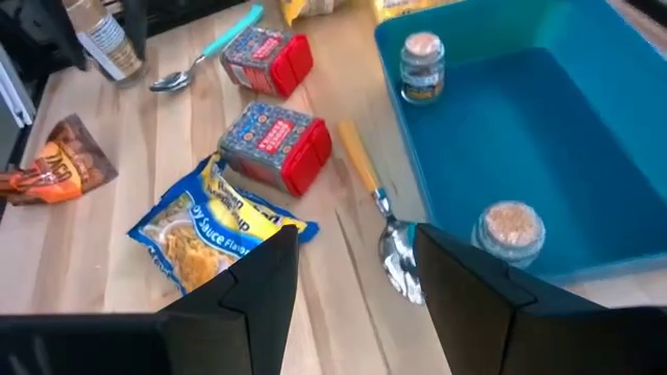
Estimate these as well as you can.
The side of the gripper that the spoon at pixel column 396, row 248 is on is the right.
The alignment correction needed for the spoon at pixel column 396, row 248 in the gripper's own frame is 3.9 centimetres to the right and 8.3 centimetres down.
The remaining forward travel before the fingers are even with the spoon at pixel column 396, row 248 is 13.6 centimetres.
